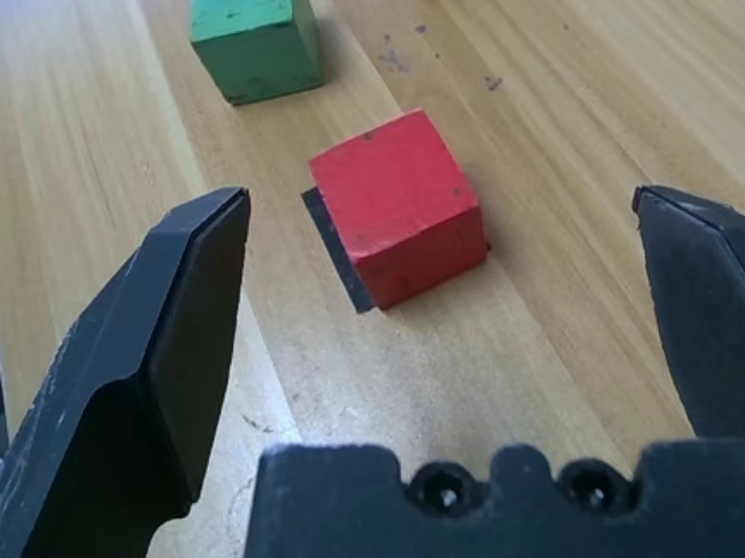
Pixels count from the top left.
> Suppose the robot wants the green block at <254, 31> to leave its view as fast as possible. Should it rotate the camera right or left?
right
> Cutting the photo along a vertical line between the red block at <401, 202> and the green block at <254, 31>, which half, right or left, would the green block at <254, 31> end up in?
left
